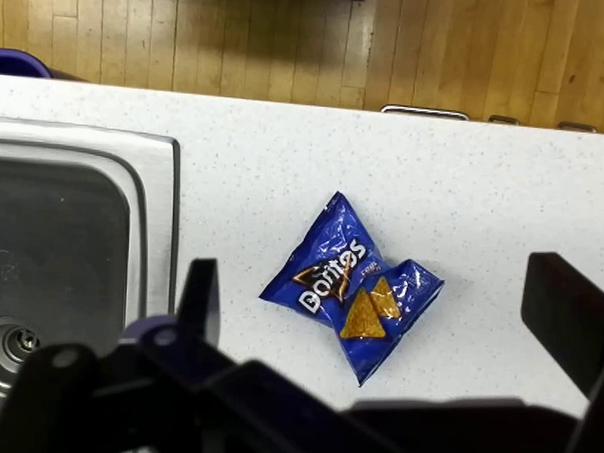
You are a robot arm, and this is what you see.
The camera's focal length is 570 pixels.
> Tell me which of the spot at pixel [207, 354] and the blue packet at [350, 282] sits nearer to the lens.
the spot at pixel [207, 354]
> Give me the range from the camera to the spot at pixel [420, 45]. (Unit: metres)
1.363 metres
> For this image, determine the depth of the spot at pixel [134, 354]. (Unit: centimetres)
11.4 centimetres
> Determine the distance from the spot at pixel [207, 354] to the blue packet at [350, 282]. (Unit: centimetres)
42.6 centimetres
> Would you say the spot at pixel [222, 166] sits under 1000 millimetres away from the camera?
yes
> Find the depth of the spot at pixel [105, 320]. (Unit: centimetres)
71.5 centimetres
